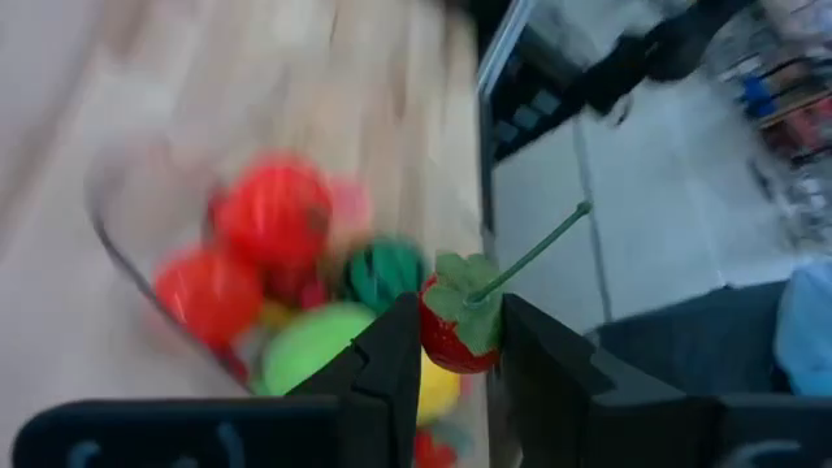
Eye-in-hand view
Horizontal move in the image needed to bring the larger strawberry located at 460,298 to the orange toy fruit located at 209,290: left.
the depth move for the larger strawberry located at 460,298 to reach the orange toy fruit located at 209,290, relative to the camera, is farther
